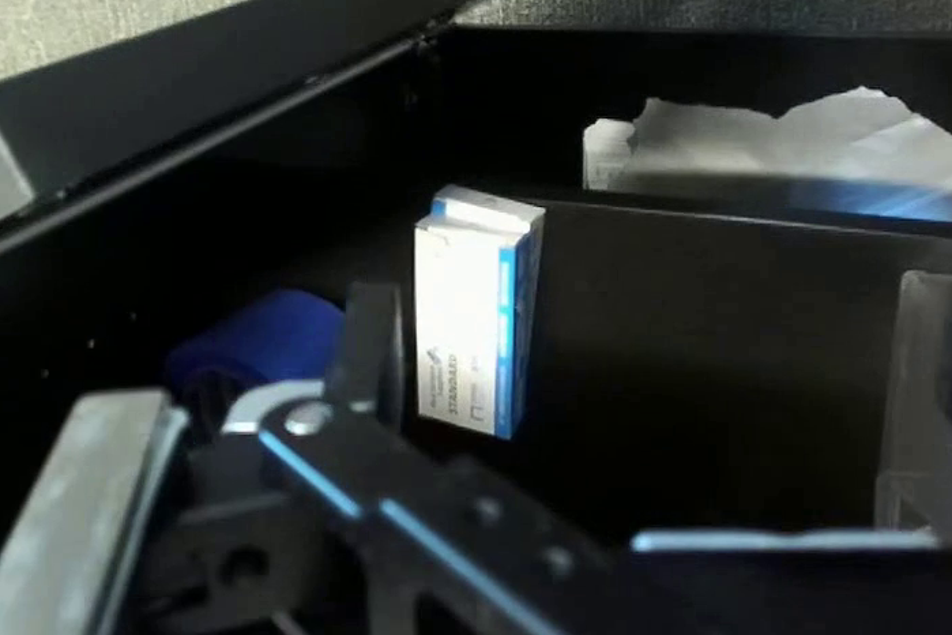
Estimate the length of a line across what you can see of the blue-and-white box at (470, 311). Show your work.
True span ≈ 13.1 cm
Edge pixels: (458, 427), (483, 192)
Span in the image = √((483 − 458)² + (427 − 192)²) = 236 px
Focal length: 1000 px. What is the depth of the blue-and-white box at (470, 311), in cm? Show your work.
Depth = focal length × true span ÷ span in the image = 1000 × 13.1 ÷ 236 = 55.5 cm
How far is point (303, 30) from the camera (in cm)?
22.7
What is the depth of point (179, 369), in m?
0.548
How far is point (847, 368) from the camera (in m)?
0.471
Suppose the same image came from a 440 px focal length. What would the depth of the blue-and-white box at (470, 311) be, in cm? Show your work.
Depth = focal length × true span ÷ span in the image = 440 × 13.1 ÷ 236 = 24.4 cm
